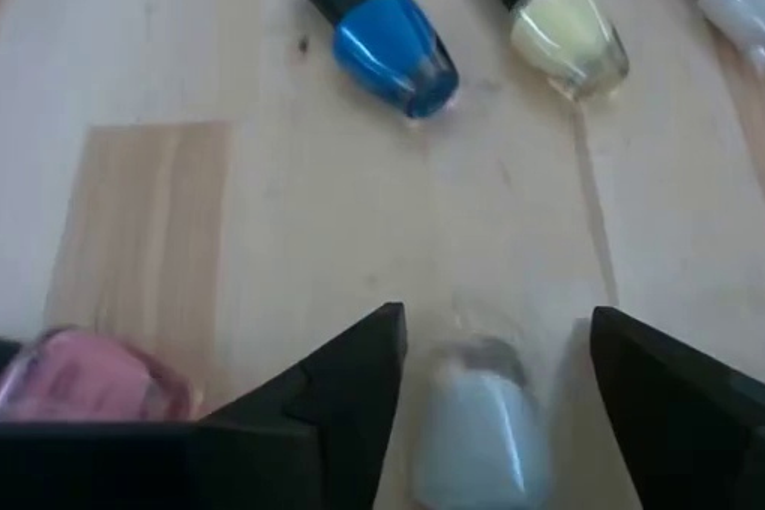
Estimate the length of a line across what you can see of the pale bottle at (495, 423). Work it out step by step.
True size ≈ 2.6 cm
Edges: (420, 423), (543, 423)
Apparent size = 543 − 420 = 123 px
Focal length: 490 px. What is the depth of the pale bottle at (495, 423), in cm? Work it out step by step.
Depth = focal length × true size / apparent size = 490 × 2.6 / 123 = 10.4 cm
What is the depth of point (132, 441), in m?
0.035
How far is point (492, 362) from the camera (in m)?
0.108
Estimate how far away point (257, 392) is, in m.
0.065
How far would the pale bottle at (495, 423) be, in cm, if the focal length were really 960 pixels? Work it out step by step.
Depth = focal length × true size / apparent size = 960 × 2.6 / 123 = 20.3 cm
